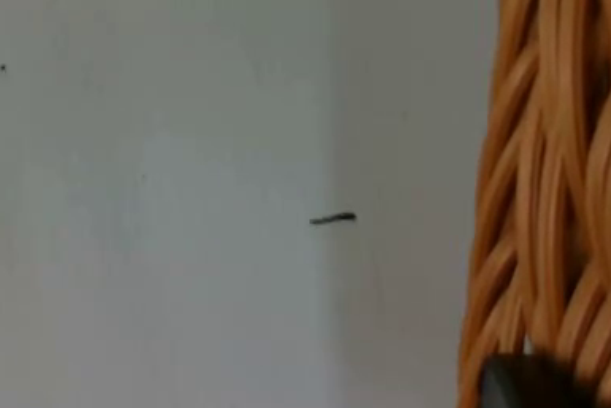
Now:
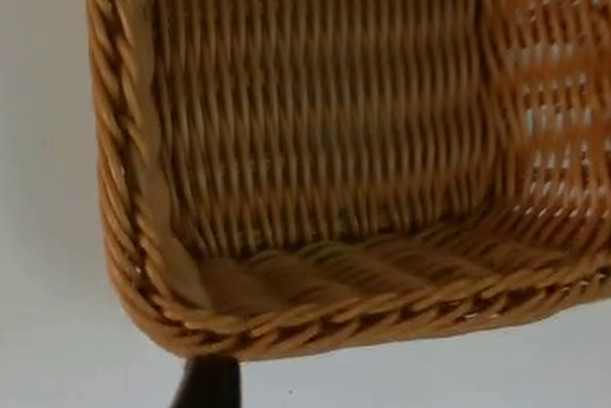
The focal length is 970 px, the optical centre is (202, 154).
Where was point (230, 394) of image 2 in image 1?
on the gripper
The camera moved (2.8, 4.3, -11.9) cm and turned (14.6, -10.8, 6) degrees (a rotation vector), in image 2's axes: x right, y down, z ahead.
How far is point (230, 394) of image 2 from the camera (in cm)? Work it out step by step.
Same point in image 1: it moves with the camera, so can't triangulate
Depth ≈ 13.2 cm
